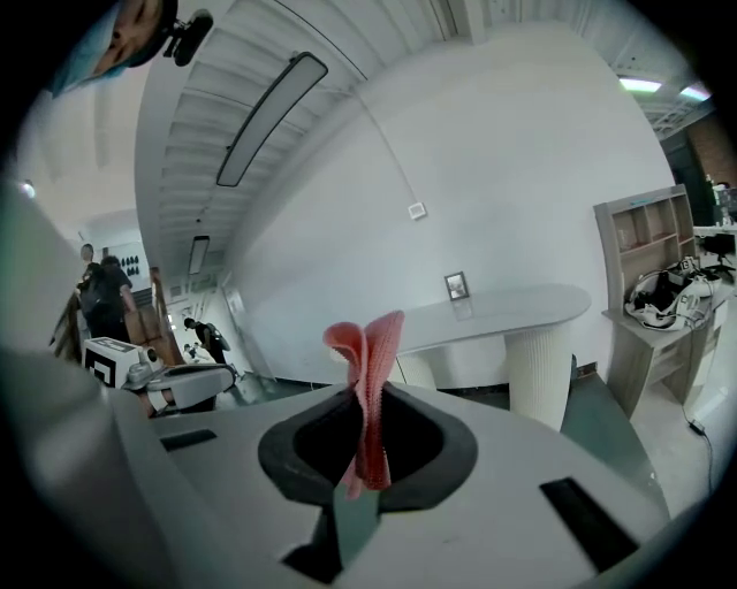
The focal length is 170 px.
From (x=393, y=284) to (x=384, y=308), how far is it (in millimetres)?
198

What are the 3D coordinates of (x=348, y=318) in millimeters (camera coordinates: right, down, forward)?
(-203, 195, 1438)

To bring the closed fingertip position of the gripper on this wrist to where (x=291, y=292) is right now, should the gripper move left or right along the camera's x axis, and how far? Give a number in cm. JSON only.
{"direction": "left", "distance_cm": 85.1}

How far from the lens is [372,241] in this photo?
1170mm

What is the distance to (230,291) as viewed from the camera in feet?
8.98

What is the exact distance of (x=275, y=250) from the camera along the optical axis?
1729 millimetres

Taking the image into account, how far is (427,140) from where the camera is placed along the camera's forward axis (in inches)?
32.51

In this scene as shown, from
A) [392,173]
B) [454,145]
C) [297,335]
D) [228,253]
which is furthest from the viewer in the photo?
[228,253]

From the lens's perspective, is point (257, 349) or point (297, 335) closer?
point (297, 335)

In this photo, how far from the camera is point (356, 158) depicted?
1069 millimetres

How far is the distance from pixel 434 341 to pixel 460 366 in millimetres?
690

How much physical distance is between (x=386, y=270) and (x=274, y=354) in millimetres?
2235

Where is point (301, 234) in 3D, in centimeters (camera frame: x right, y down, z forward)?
(-66.3, -56.8, 149.1)

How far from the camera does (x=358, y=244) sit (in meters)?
1.23

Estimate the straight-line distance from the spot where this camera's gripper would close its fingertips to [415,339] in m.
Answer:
0.59

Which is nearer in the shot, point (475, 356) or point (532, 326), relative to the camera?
point (532, 326)

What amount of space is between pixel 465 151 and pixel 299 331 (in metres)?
2.13

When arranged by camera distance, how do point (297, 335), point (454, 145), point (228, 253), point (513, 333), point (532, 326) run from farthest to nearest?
point (228, 253) > point (297, 335) > point (454, 145) > point (513, 333) > point (532, 326)

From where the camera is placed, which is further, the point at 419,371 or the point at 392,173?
the point at 392,173

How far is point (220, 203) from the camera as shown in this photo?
5.084 ft

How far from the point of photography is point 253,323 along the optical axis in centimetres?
247.0

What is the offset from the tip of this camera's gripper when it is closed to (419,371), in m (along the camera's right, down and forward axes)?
(0.235, 0.314, 0.672)

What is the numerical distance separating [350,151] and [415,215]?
738mm

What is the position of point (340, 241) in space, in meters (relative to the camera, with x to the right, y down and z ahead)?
(-0.250, -0.422, 1.299)

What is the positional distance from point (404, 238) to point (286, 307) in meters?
1.53

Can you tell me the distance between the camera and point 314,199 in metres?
1.33

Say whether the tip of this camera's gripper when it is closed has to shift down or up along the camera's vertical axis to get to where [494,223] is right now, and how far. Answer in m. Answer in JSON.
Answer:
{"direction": "up", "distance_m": 0.441}
